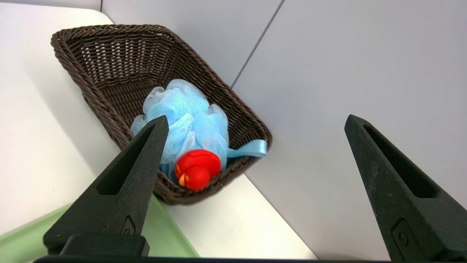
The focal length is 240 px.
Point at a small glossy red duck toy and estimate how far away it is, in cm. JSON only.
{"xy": [195, 170], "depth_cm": 24.5}
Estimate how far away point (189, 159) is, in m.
0.252
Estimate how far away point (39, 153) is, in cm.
29.8
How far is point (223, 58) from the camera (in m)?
0.387
